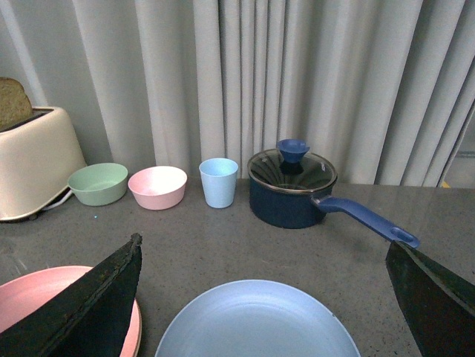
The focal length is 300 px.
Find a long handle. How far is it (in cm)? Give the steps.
Position in the image: (329, 204)
Endpoints: (320, 198), (419, 242)
Apparent size = √((419 - 320)² + (242 - 198)²) = 108 px
Real size ≈ 16.2 cm
Depth = focal length · real size / apparent size = 300 · 16.2 / 108 = 45.0 cm
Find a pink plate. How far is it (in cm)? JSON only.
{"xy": [24, 294], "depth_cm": 38.0}
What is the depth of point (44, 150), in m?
0.555
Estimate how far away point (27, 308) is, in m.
0.371
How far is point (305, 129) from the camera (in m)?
0.654
